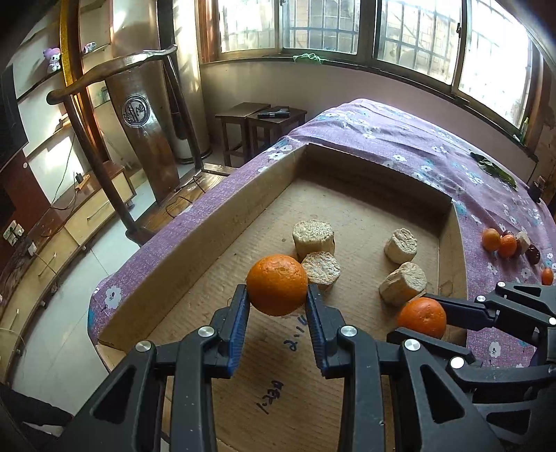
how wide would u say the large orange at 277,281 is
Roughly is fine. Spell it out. three centimetres
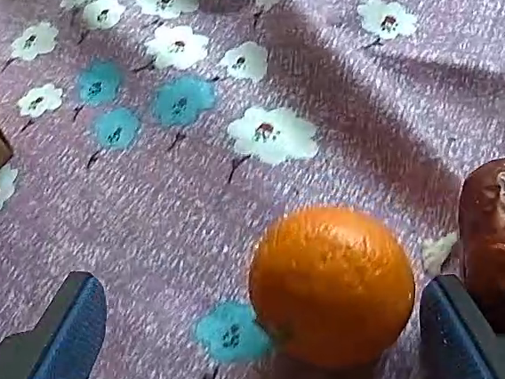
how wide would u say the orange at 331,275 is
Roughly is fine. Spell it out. four centimetres
